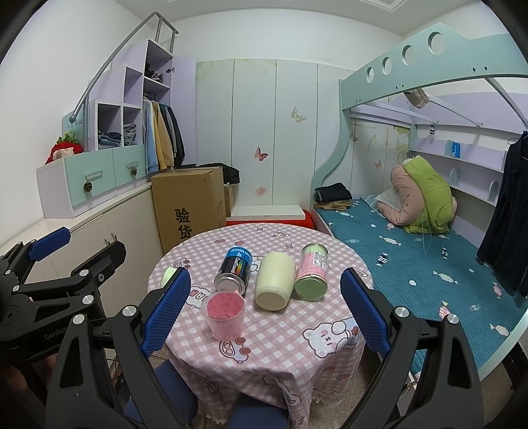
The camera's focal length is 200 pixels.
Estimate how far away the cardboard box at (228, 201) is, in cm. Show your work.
Real size ≈ 27.5 cm
Edge pixels: (227, 216), (230, 184)
Apparent size = √((230 − 227)² + (216 − 184)²) = 32 px
Depth = focal length × real size / apparent size = 200 × 27.5 / 32 = 171.9 cm
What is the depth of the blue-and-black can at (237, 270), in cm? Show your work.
Real size ≈ 6.1 cm
Edge pixels: (220, 266), (249, 274)
Apparent size = √((249 − 220)² + (274 − 266)²) = 30 px
Depth = focal length × real size / apparent size = 200 × 6.1 / 30 = 40.7 cm
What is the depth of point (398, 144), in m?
1.75
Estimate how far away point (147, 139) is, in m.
1.21
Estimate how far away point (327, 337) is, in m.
0.29
